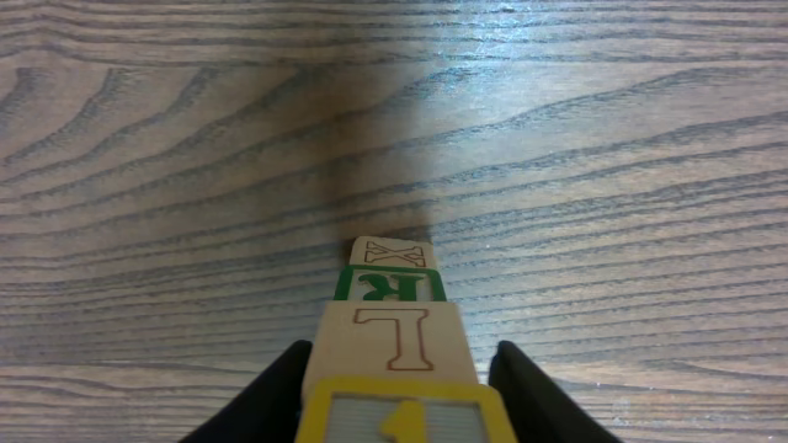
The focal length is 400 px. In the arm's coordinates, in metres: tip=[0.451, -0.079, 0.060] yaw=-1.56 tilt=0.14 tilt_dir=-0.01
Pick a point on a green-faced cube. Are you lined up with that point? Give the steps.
Green-faced cube: pixel (371, 283)
Going straight down, the gripper lands at: (393, 258)
Gap right in the image ≈ -0.006 m
Gap up in the image ≈ 0.012 m (measured parallel to the ground, though from here the point appears below the landing spot)
Image right, in the arm's axes = (cos(yaw), sin(yaw)) = (cos(-1.56), sin(-1.56)) = (0.011, -1.000)
Image up, in the arm's axes = (-sin(yaw), cos(yaw)) = (1.000, 0.011)
Move = gap right × image right + gap up × image up = -0.006 × (0.011, -1.000) + 0.012 × (1.000, 0.011) = (0.012, 0.006) m
New position = tip + move = (0.451, -0.079) + (0.012, 0.006) = (0.463, -0.073) m
Distance to move = √(0.012² + 0.006²) = 0.013 m
Lined up (within 0.02 m)? 0.013 < 0.02, so yes
